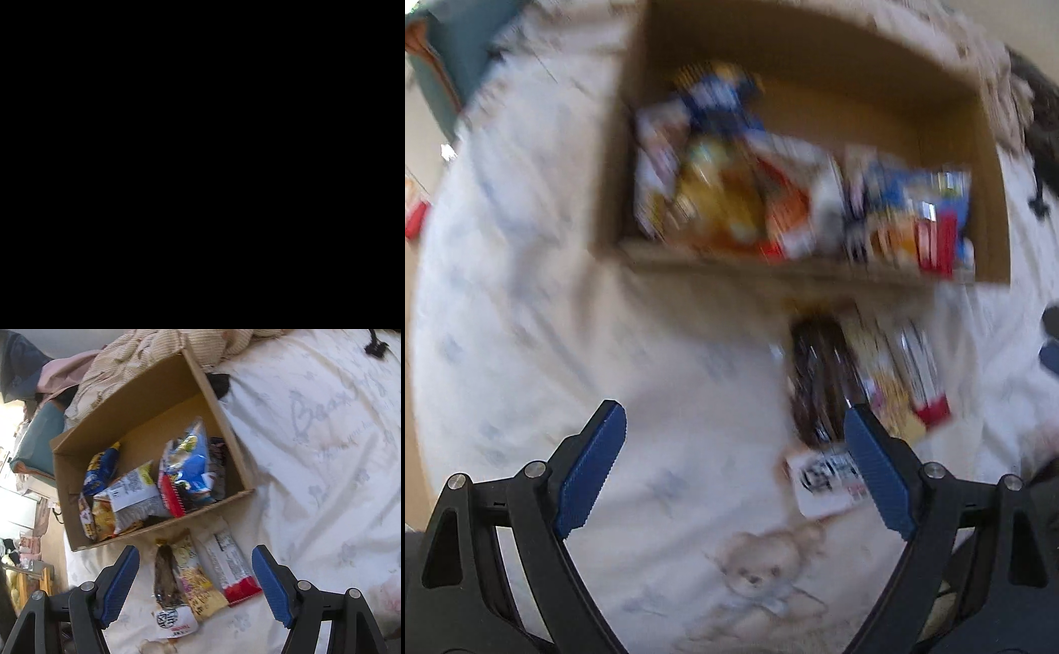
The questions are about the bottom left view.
From where this photo was taken, how far away is the wide white bedsheet @ (341, 448)? A rough figure will do. -> 187 millimetres
Depth to the open cardboard box @ (152, 395), please. A rough figure will do. -> 245 millimetres
Say how far the yellow packet @ (196, 580) is from the open cardboard box @ (152, 395). A rough figure will do. -> 257 millimetres
